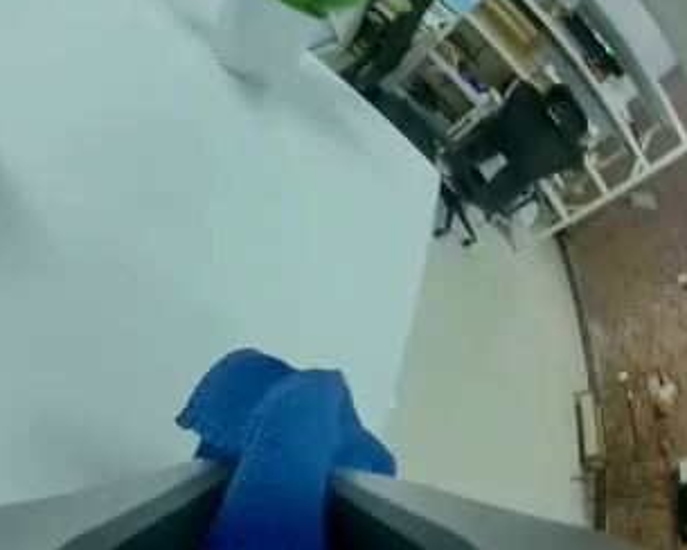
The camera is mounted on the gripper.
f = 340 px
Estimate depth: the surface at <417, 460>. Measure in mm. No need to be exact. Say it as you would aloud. one thousand three hundred sixty millimetres
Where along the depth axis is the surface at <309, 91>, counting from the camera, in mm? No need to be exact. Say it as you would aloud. three hundred sixty-seven millimetres
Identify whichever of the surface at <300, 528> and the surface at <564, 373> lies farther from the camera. the surface at <564, 373>
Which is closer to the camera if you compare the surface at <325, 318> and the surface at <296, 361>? the surface at <296, 361>
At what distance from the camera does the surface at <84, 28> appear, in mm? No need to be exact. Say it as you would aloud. one hundred ninety-seven millimetres
